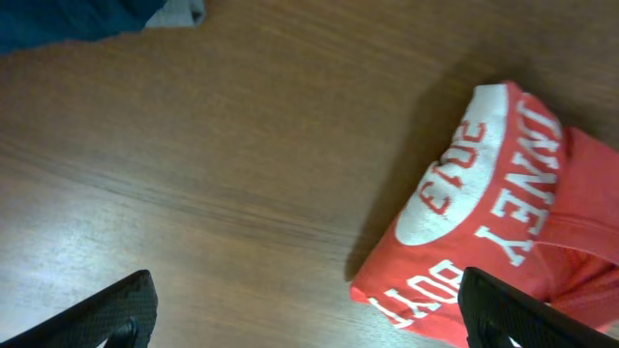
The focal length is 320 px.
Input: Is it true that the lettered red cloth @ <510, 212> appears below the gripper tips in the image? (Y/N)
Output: N.
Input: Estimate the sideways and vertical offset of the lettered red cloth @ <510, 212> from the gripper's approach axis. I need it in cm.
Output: Right by 14 centimeters, down by 5 centimeters.
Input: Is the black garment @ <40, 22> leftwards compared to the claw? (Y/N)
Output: Y.
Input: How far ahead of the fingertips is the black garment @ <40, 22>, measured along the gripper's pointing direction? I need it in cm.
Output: Approximately 12 centimeters.
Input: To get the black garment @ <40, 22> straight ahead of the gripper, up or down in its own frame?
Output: Up.
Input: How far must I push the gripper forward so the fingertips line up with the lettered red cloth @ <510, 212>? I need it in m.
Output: Approximately 0.12 meters.
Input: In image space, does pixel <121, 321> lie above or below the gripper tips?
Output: Below.
